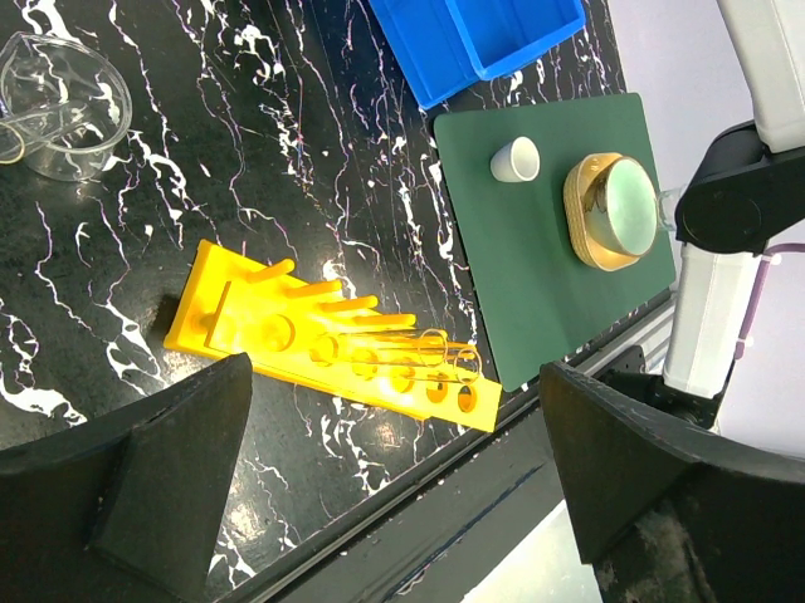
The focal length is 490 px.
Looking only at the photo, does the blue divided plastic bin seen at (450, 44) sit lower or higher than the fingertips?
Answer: Higher
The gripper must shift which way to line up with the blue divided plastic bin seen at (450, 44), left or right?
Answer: Right
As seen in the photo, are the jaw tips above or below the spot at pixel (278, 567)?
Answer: Above
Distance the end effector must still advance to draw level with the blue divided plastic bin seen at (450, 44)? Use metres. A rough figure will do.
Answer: About 0.34 m
